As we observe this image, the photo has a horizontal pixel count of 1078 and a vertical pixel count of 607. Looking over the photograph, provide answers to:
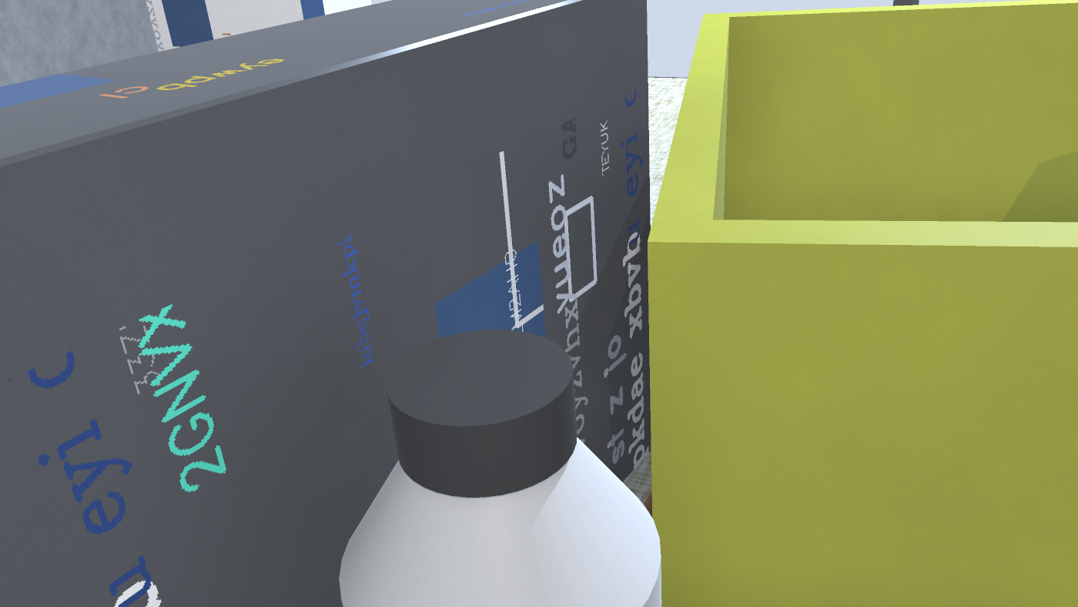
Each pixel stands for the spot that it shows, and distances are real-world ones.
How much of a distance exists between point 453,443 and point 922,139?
38.4 cm

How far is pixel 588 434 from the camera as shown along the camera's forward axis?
10.86 inches

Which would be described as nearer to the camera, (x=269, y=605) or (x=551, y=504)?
(x=551, y=504)

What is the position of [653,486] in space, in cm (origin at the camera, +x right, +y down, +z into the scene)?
(2.7, 4.4, 21.2)

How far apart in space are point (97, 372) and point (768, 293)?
126mm

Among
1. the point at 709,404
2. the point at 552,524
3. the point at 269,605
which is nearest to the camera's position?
the point at 552,524

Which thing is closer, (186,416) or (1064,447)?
(186,416)

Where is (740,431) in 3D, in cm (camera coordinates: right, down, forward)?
(4.6, 2.9, 20.0)

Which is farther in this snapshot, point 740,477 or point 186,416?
point 740,477

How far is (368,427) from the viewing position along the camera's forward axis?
190 mm

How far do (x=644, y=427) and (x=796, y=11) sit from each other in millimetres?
239

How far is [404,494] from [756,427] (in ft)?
0.296

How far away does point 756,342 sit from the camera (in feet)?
0.620

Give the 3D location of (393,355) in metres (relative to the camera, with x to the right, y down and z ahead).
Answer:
(-0.032, 0.011, 0.192)

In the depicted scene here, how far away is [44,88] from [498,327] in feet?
0.364

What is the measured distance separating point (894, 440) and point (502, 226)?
0.335 feet

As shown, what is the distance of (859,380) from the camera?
0.188 m

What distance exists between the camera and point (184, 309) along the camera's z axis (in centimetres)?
14.6

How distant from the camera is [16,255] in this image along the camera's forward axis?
12.3cm

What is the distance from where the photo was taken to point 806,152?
45.3cm

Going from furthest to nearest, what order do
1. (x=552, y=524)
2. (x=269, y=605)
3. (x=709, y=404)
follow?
(x=709, y=404) → (x=269, y=605) → (x=552, y=524)

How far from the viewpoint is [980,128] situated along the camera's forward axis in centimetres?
43.1

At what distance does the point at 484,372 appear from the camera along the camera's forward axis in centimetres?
14.2
